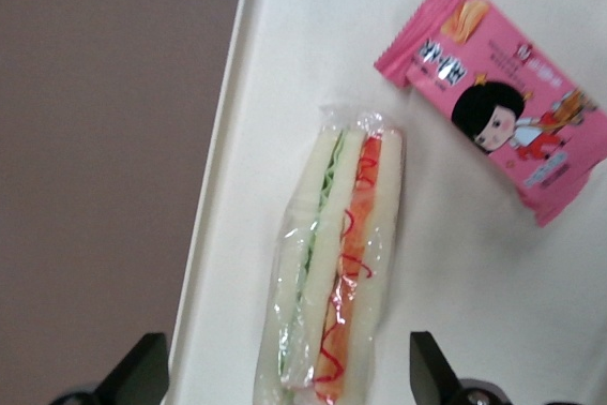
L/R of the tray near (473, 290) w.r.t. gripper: Right.
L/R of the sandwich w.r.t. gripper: Right.
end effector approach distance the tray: 8.8 centimeters.
